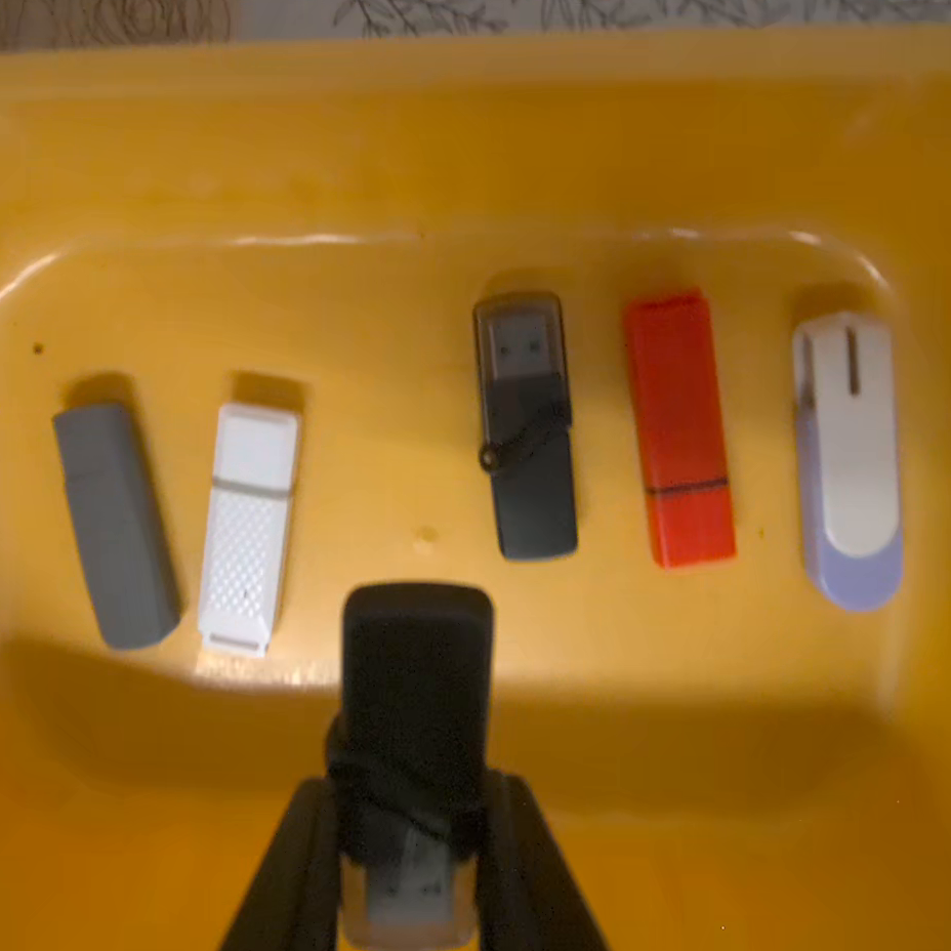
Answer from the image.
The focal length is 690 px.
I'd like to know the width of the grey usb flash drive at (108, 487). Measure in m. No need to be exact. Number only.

0.02

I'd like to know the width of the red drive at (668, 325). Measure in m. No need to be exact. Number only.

0.02

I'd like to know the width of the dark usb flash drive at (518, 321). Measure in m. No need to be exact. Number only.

0.02

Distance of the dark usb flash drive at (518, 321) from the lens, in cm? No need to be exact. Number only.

15

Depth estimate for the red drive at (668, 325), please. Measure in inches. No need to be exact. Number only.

6

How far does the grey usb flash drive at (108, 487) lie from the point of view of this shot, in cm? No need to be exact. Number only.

16

